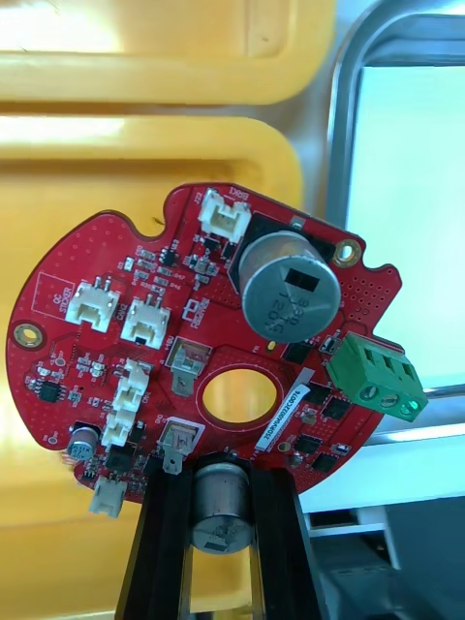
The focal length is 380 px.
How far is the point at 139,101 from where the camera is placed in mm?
135

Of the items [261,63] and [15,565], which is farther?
[15,565]

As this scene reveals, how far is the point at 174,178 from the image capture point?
0.684 feet

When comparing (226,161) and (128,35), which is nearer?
(226,161)

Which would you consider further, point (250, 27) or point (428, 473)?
point (428, 473)

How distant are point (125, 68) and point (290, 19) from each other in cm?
6.0

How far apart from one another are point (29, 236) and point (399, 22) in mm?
215

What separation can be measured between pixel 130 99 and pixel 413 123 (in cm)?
16.1

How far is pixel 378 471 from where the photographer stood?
320mm

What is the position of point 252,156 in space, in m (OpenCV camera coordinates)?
(0.011, -0.056, 0.147)

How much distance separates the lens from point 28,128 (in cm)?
13.4

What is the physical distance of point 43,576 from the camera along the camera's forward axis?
273 mm

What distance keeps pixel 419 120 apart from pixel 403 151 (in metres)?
0.018

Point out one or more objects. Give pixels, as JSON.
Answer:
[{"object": "board", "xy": [145, 321]}]

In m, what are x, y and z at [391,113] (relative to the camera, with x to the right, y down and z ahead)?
(0.093, -0.103, 0.207)

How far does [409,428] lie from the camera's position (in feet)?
0.957

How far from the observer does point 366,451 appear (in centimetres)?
30.9

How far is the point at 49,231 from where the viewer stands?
0.691ft
